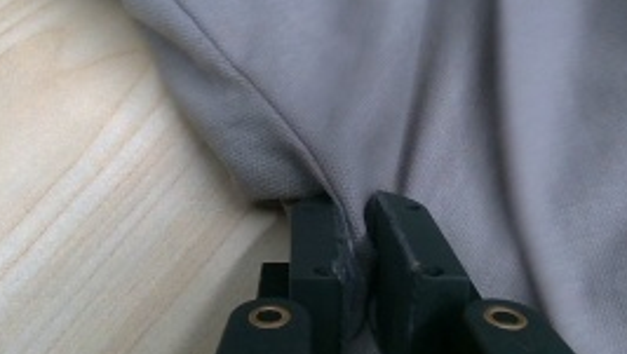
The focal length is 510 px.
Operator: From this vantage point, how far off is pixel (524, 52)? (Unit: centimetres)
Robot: 12.9 centimetres
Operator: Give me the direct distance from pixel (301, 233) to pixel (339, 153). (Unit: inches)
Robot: 1.0 inches
